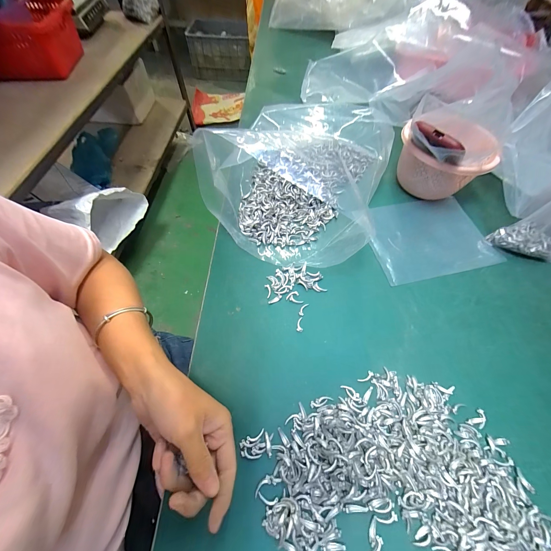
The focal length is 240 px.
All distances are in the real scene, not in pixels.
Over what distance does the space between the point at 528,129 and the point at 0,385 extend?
0.646m

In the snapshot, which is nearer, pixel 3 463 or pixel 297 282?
pixel 3 463

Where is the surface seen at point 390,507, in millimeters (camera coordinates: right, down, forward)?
(108, 219, 230)

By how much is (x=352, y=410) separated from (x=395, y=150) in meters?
0.453

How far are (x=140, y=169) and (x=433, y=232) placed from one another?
1.328m

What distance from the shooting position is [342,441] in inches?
9.75

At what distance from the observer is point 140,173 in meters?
1.219

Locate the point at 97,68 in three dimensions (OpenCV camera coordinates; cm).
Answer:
(-73.0, -85.1, 100.0)

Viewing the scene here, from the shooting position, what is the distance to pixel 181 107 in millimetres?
1611

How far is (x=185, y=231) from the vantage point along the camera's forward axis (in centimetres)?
130.6

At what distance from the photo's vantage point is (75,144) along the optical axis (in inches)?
39.51

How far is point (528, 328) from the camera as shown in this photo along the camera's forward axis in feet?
1.086

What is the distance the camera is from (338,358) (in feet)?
0.983

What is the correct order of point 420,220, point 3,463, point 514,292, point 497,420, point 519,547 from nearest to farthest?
point 3,463 < point 519,547 < point 497,420 < point 514,292 < point 420,220

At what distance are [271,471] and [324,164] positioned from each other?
1.505ft

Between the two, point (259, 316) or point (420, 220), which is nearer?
point (259, 316)

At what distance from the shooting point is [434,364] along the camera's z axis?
303 mm

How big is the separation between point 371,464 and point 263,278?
24.0 centimetres

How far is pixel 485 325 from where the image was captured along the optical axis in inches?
13.07

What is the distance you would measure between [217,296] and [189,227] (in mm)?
1092

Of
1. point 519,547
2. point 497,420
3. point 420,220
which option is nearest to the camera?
point 519,547

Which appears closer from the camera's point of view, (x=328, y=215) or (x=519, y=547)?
(x=519, y=547)

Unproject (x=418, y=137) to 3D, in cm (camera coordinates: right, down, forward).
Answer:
(20.1, -19.4, 34.3)
